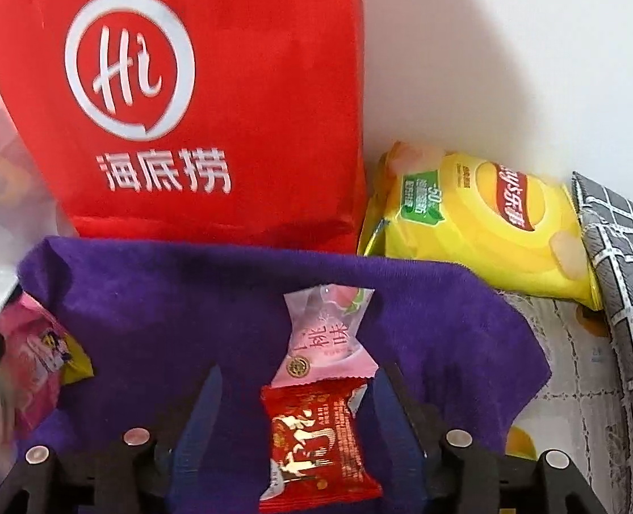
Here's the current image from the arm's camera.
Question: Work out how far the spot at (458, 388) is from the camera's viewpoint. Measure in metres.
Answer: The depth is 0.160 m.

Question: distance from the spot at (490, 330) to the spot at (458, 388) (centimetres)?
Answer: Approximately 3.6 cm.

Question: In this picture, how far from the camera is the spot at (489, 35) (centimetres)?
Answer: About 19.9 cm from the camera.

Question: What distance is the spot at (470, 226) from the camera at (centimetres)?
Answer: Close to 20.8 cm.

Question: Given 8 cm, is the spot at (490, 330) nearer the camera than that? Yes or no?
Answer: No

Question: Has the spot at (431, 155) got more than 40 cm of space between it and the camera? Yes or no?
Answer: No

